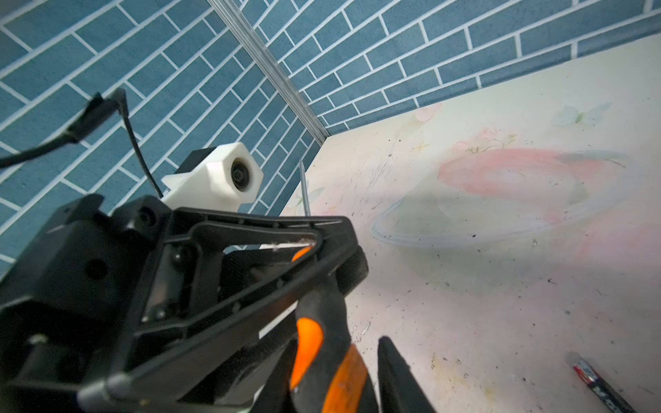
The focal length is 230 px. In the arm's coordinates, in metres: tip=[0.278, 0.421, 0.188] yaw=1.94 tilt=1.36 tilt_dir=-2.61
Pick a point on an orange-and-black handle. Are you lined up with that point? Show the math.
Orange-and-black handle: pixel (322, 322)
Where the gripper would land, going straight down: (333, 349)
Gap right in the picture ~ 0.012 m (measured in the arm's xy plane; from this camera angle, the point appears left of the landing spot)
Gap up in the picture ~ 0.000 m
Picture right, in the arm's axes = (cos(yaw), sin(yaw)) = (cos(1.94), sin(1.94)) = (-0.361, 0.933)
Picture up, in the arm's axes = (-sin(yaw), cos(yaw)) = (-0.933, -0.361)
Move = gap right * picture right + gap up * picture up = 0.012 * (-0.361, 0.933) + 0.000 * (-0.933, -0.361) = (-0.004, 0.011) m
Goal = tip + move = (0.278, 0.421) + (-0.004, 0.011) = (0.274, 0.432) m
Distance to move = sqrt((-0.004)**2 + 0.011**2) = 0.012 m
Lined up (within 0.02 m)? 0.012 < 0.02, so yes
